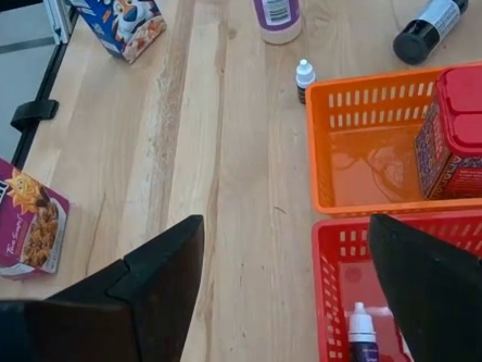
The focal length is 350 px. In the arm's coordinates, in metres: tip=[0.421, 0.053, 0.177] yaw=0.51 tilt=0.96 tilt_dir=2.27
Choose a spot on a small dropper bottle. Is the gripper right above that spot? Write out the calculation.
Small dropper bottle: at (364, 329)
Going straight down, the gripper lands at: (321, 305)
Offset right in the image ≈ 0.023 m
Offset up in the image ≈ -0.007 m
Image right, in the arm's axes = (cos(yaw), sin(yaw)) = (cos(0.51), sin(0.51)) = (0.873, 0.488)
Image up, in the arm's axes = (-sin(yaw), cos(yaw)) = (-0.488, 0.873)
Move = offset right * image right + offset up * image up = 0.023 * (0.873, 0.488) + (-0.007) * (-0.488, 0.873) = (0.023, 0.005) m
New position = tip + move = (0.421, 0.053) + (0.023, 0.005) = (0.444, 0.058) m
Distance to move = sqrt(0.023^2 + 0.005^2) = 0.024 m
Lined up (within 0.02 m)? 0.024 >= 0.02, so no
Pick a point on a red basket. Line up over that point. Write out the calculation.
Red basket: at (337, 264)
Going straight down, the gripper lands at: (321, 305)
Offset right in the image ≈ 0.011 m
Offset up in the image ≈ 0.040 m
Image right, in the arm's axes = (cos(yaw), sin(yaw)) = (cos(0.51), sin(0.51)) = (0.873, 0.488)
Image up, in the arm's axes = (-sin(yaw), cos(yaw)) = (-0.488, 0.873)
Move = offset right * image right + offset up * image up = 0.011 * (0.873, 0.488) + 0.040 * (-0.488, 0.873) = (-0.010, 0.040) m
New position = tip + move = (0.421, 0.053) + (-0.010, 0.040) = (0.411, 0.093) m
Distance to move = sqrt((-0.010)^2 + 0.040^2) = 0.041 m
Already lined up (within 0.02 m)? 0.041 >= 0.02, so no
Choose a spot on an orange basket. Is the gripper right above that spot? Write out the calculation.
Orange basket: at (337, 144)
Going straight down, the gripper lands at: (321, 305)
Offset right in the image ≈ 0.025 m
Offset up in the image ≈ 0.147 m
Image right, in the arm's axes = (cos(yaw), sin(yaw)) = (cos(0.51), sin(0.51)) = (0.873, 0.488)
Image up, in the arm's axes = (-sin(yaw), cos(yaw)) = (-0.488, 0.873)
Move = offset right * image right + offset up * image up = 0.025 * (0.873, 0.488) + 0.147 * (-0.488, 0.873) = (-0.050, 0.141) m
New position = tip + move = (0.421, 0.053) + (-0.050, 0.141) = (0.371, 0.194) m
Distance to move = sqrt((-0.050)^2 + 0.141^2) = 0.150 m
Lined up (within 0.02 m)? 0.150 >= 0.02, so no
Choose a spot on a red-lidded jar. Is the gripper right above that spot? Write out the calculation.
Red-lidded jar: at (474, 134)
Going straight down, the gripper lands at: (321, 305)
Offset right in the image ≈ 0.100 m
Offset up in the image ≈ 0.085 m
Image right, in the arm's axes = (cos(yaw), sin(yaw)) = (cos(0.51), sin(0.51)) = (0.873, 0.488)
Image up, in the arm's axes = (-sin(yaw), cos(yaw)) = (-0.488, 0.873)
Move = offset right * image right + offset up * image up = 0.100 * (0.873, 0.488) + 0.085 * (-0.488, 0.873) = (0.046, 0.123) m
New position = tip + move = (0.421, 0.053) + (0.046, 0.123) = (0.467, 0.176) m
Distance to move = sqrt(0.046^2 + 0.123^2) = 0.131 m
Lined up (within 0.02 m)? 0.131 >= 0.02, so no
